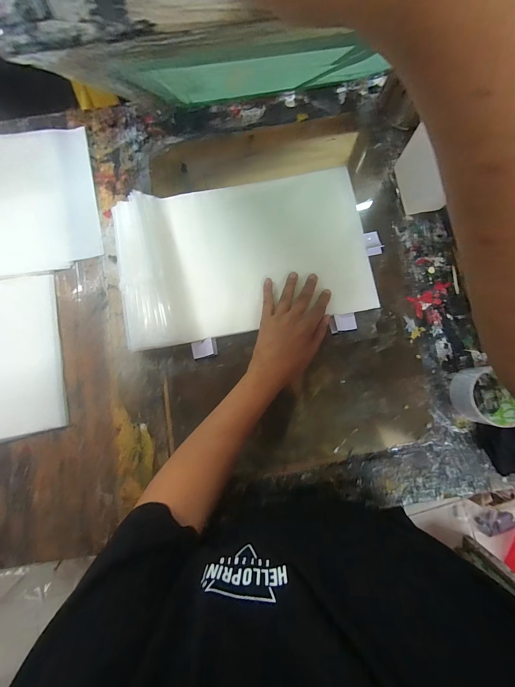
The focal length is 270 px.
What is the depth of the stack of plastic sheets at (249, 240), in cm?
43.5
